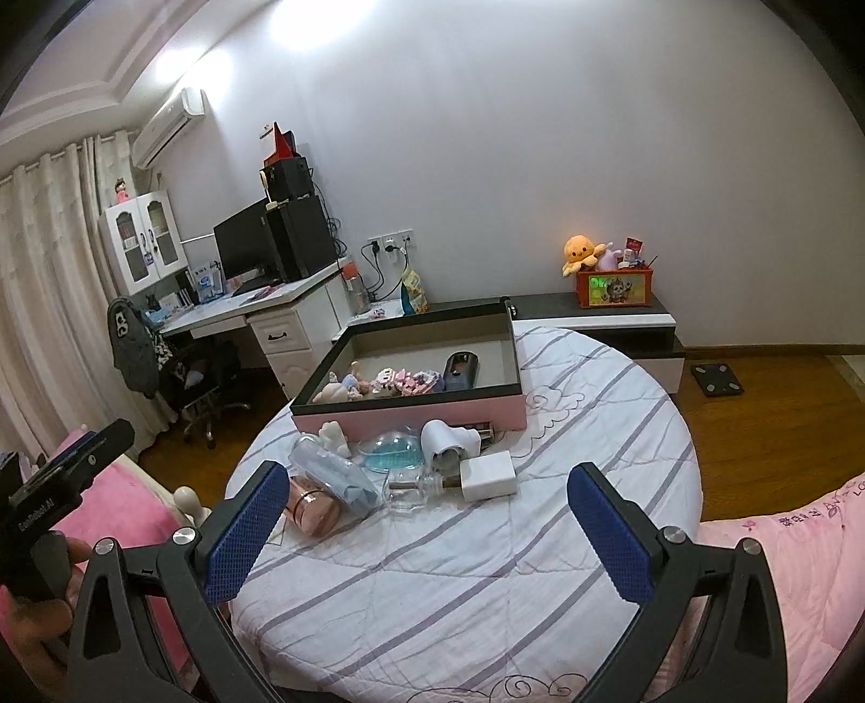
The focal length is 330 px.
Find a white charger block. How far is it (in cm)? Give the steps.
Location: (487, 477)
Edges: (461, 482), (514, 471)
Size in the image = sqrt((514 - 461)^2 + (482 - 471)^2) = 54 px
True size: about 4.8 cm
Depth = focal length * true size / size in the image = 330 * 4.8 / 54 = 29.3 cm
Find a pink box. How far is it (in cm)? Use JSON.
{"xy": [416, 343], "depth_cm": 56.9}
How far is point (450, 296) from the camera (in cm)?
162.8
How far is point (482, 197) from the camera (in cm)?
132.4
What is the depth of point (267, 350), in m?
1.423
